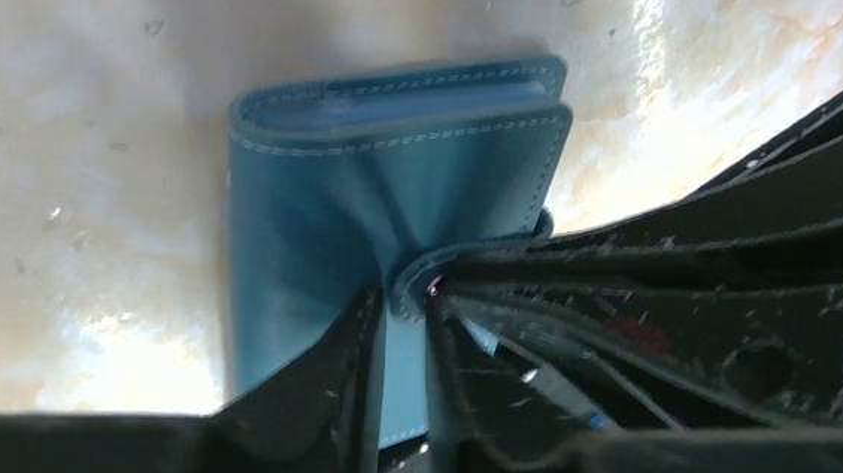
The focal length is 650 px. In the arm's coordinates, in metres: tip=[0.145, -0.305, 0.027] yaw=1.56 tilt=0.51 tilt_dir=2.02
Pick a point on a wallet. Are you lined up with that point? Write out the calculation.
Wallet: at (394, 164)
Going straight down, the gripper lands at: (398, 308)
Error right in the picture ≈ 0.000 m
Error up in the picture ≈ 0.038 m
Picture right, in the arm's axes = (cos(yaw), sin(yaw)) = (cos(1.56), sin(1.56)) = (0.011, 1.000)
Picture up, in the arm's axes = (-sin(yaw), cos(yaw)) = (-1.000, 0.011)
Move = error right × picture right + error up × picture up = 0.000 × (0.011, 1.000) + 0.038 × (-1.000, 0.011) = (-0.038, 0.000) m
Target = tip + move = (0.145, -0.305) + (-0.038, 0.000) = (0.107, -0.305) m
Distance to move = √((-0.038)² + 0.000²) = 0.038 m
Lined up (within 0.02 m)? 0.038 ≥ 0.02, so no
